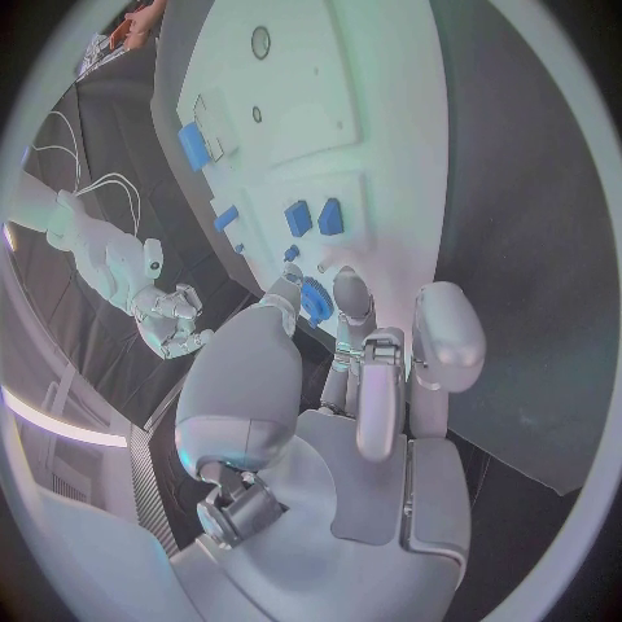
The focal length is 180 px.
<question>How far off is pixel x=436, y=264 from whoever took this picture (m)? No need to be exact. Number only.</question>
<answer>0.10</answer>
<question>Is a gear in the frame? Reply YES or NO.</question>
<answer>YES</answer>
